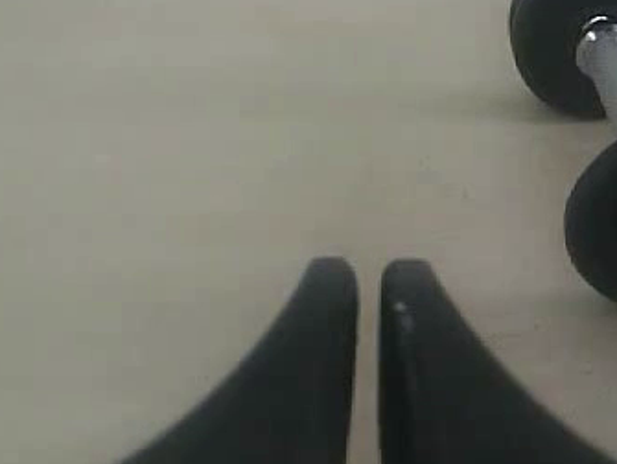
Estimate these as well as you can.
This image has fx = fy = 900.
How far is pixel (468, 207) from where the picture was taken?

about 14.4 inches

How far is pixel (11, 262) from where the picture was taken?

about 14.3 inches

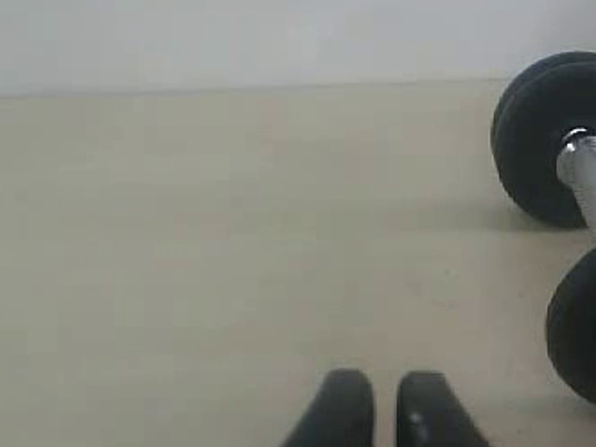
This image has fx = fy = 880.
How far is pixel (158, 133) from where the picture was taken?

about 20.9 inches

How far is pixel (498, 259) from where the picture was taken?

about 15.6 inches

